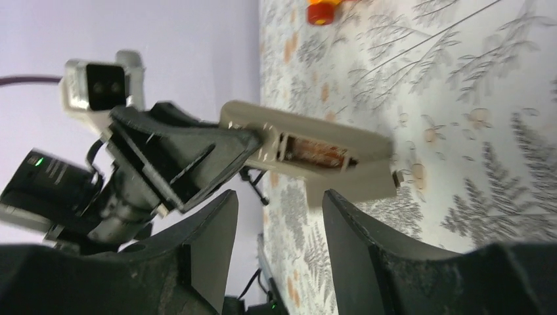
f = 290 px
For this photo, is pixel column 137, row 118 or pixel column 214, row 31 closer to the camera? Answer in a sentence.
Answer: In this photo, of pixel column 137, row 118 and pixel column 214, row 31, the one closer to the camera is pixel column 137, row 118.
Estimate how far pixel column 111, row 123 lies from pixel column 137, row 118 in the physical scene. Answer in a sentence.
Answer: The 3D distance between pixel column 137, row 118 and pixel column 111, row 123 comes to 0.02 metres.
Which one is more in the foreground, pixel column 205, row 178 or pixel column 327, row 285? Answer in a sentence.
Answer: Checking pixel column 205, row 178 against pixel column 327, row 285, the one with less depth is pixel column 205, row 178.
